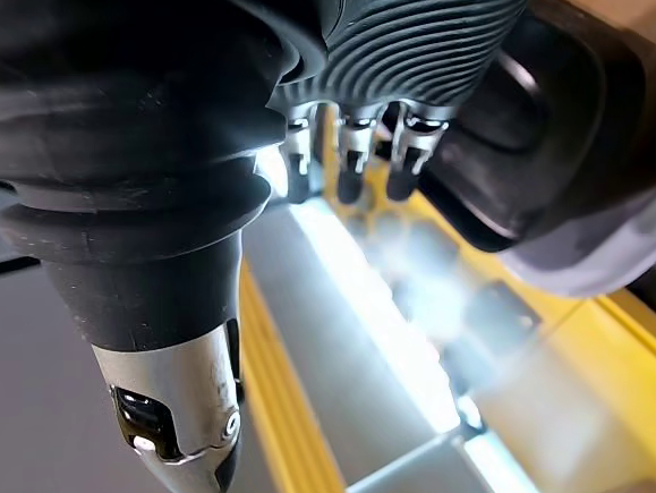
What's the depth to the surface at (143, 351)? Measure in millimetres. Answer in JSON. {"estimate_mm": 59}
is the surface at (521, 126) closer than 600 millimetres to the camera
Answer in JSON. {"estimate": true}
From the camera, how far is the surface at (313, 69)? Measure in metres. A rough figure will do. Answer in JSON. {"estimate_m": 0.08}
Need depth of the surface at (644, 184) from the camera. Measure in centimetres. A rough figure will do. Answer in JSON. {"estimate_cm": 22}
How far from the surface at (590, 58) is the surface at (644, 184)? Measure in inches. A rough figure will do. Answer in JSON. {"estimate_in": 3}
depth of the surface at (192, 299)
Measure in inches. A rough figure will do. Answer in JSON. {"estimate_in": 2}
